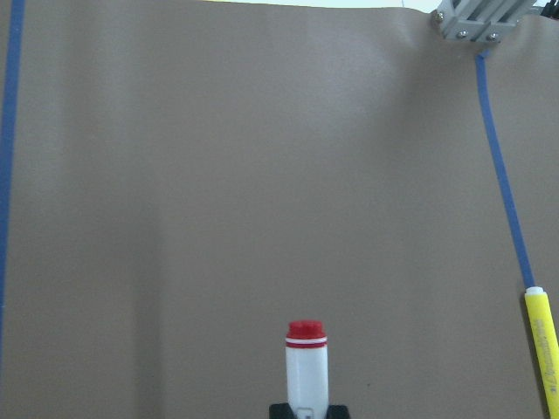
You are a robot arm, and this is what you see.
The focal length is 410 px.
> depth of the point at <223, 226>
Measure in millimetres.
300 mm.
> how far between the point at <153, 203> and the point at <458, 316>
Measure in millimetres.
247 mm.
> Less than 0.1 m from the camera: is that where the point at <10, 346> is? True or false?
False.
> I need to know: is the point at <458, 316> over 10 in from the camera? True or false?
True.
